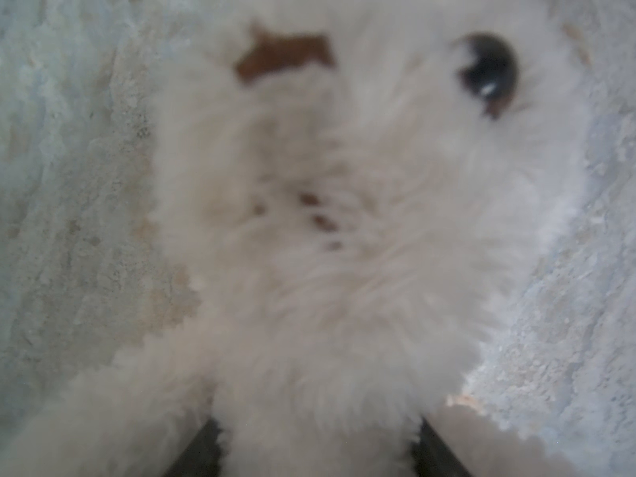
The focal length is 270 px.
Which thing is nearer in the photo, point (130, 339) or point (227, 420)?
point (227, 420)

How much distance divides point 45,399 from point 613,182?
0.313 meters

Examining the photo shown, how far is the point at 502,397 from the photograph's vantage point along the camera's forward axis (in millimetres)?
131

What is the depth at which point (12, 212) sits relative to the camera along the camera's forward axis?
143 mm

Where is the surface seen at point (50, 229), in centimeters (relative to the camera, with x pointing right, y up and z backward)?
(-14.4, 0.4, -14.2)

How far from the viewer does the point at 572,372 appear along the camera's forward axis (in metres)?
0.129

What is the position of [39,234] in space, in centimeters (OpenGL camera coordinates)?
(-15.0, 0.2, -14.2)

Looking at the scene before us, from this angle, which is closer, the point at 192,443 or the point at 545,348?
the point at 192,443

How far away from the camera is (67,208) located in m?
0.142

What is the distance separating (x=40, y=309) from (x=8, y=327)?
0.073 feet

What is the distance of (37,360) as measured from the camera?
0.468ft

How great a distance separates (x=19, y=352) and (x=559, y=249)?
28.9cm

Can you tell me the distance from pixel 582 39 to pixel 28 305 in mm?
306

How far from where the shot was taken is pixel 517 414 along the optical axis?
130 millimetres

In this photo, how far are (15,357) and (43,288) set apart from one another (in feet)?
0.136

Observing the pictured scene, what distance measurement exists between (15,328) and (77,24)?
156 millimetres

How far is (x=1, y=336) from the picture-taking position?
144mm

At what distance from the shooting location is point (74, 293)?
14.2cm

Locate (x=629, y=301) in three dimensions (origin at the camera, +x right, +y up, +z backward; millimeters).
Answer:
(150, -28, -128)

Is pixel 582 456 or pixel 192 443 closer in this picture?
pixel 192 443

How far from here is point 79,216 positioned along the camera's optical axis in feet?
0.463
